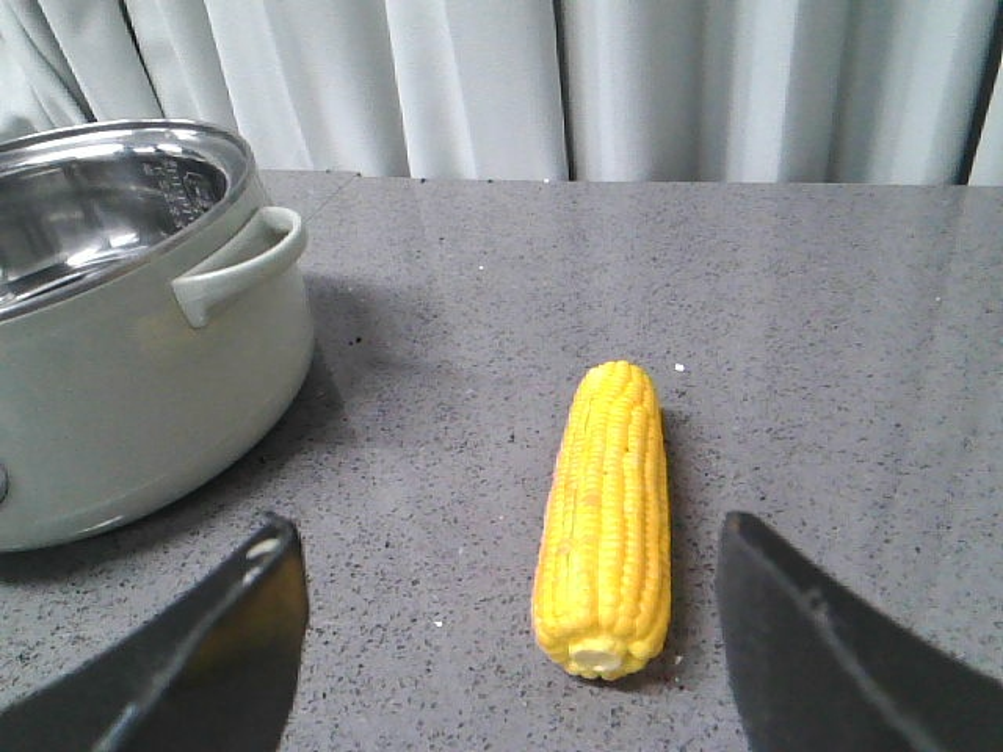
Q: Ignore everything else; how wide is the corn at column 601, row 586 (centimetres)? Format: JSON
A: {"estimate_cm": 4.9}
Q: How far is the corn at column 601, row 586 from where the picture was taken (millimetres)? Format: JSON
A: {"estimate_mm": 272}
